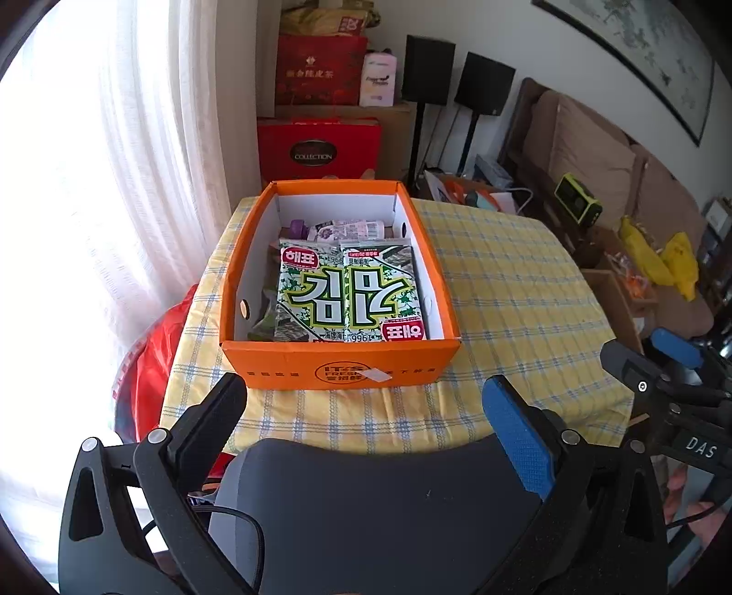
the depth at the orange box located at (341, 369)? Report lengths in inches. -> 8 in
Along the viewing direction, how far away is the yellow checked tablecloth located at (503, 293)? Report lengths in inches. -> 14 in
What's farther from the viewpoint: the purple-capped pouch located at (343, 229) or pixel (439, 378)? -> the purple-capped pouch located at (343, 229)
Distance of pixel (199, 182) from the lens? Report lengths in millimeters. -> 344 mm
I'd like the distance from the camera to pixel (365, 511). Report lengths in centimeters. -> 15 cm
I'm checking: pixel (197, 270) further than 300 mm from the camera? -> yep
